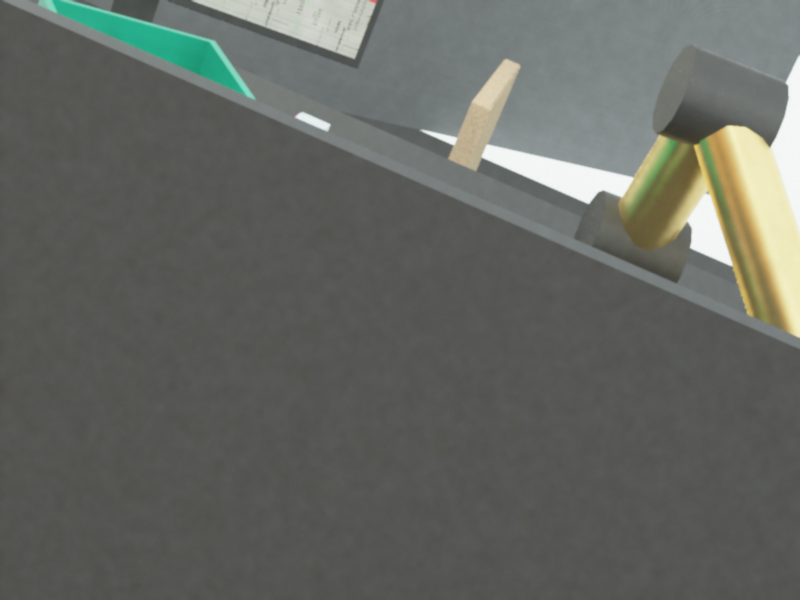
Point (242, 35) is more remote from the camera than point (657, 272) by 390 cm.
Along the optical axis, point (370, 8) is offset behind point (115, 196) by 114 cm.
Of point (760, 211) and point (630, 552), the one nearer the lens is point (630, 552).
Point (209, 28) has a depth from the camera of 532 cm.
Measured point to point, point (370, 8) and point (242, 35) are 353 cm apart.
